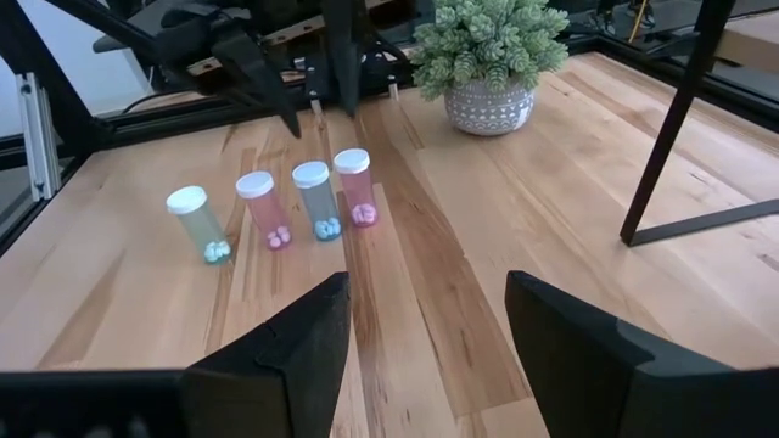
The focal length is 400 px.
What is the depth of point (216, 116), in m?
0.53
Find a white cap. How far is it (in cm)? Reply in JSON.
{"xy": [353, 159], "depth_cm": 29.8}
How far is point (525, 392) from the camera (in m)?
0.21
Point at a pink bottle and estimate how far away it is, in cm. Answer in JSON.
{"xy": [256, 190], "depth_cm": 28.7}
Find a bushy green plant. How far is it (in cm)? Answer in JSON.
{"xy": [488, 41], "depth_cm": 34.2}
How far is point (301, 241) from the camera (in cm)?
32.6
